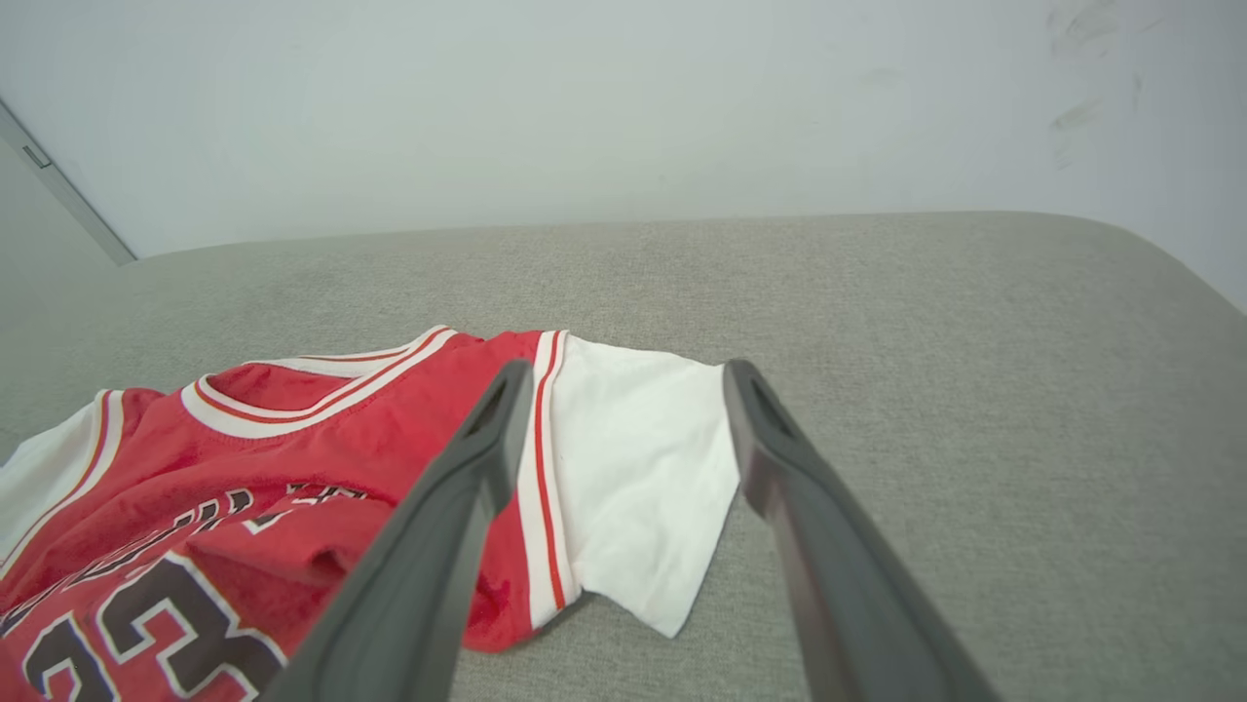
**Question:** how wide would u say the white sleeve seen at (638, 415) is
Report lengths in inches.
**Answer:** 3.2 in.

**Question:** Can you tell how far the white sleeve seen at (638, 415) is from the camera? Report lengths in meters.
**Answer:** 0.246 m.

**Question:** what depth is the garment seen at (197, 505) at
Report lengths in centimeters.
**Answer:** 21.5 cm.

